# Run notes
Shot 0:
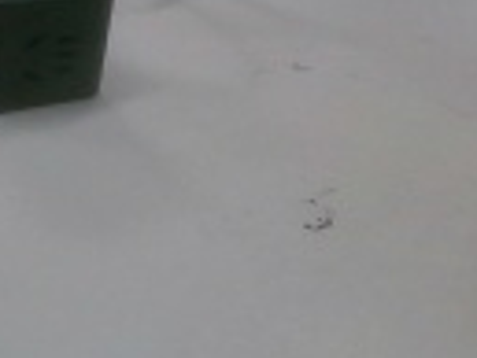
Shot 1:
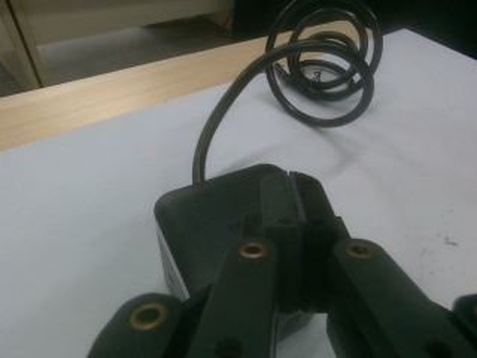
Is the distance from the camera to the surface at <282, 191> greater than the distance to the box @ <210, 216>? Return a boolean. False
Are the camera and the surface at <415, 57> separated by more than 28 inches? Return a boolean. False
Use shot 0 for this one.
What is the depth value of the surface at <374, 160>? 13.0 inches from the camera.
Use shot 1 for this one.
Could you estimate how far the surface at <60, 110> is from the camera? It's roughly 11.3 inches from the lens.
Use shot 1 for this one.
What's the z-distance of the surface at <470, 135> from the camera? 11.2 inches, roughly.
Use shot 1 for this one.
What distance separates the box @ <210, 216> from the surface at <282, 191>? Straight line: 1.4 inches.
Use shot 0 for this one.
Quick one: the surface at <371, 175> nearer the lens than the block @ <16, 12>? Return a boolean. False
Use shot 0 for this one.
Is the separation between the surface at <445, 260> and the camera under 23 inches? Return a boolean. True
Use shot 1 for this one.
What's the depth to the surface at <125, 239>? 7.1 inches or so.
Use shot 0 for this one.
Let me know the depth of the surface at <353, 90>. Close to 15.1 inches.
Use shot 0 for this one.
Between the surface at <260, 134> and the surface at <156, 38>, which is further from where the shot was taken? The surface at <156, 38>, I'd say.
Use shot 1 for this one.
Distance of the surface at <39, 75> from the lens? Maybe 50.9 inches.
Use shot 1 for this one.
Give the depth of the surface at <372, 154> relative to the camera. It's about 9.9 inches away.
